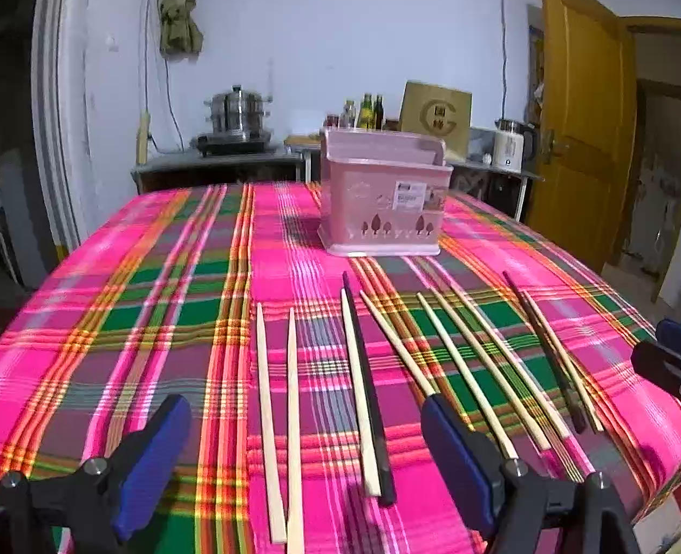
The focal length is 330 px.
**Okay, the surface at column 464, row 451 versus the surface at column 322, row 527: which one's closer to the camera? Answer in a sentence.**
Of the surface at column 464, row 451 and the surface at column 322, row 527, the one in front from the camera's view is the surface at column 464, row 451.

**Camera distance of the surface at column 363, row 547? No need to be exact. Answer in a sentence.**
Measured from the camera, the surface at column 363, row 547 is 111 mm away.

**Of the surface at column 403, row 344 and the surface at column 379, row 66, which has the smaller depth? Answer in a sentence.**
Of the surface at column 379, row 66 and the surface at column 403, row 344, the one nearer the lens is the surface at column 403, row 344.

**How do the surface at column 50, row 377 and the surface at column 322, row 506 compare, which is closer to the camera? Answer in a sentence.**
In the depth comparison of the surface at column 50, row 377 and the surface at column 322, row 506, the closer one is the surface at column 322, row 506.

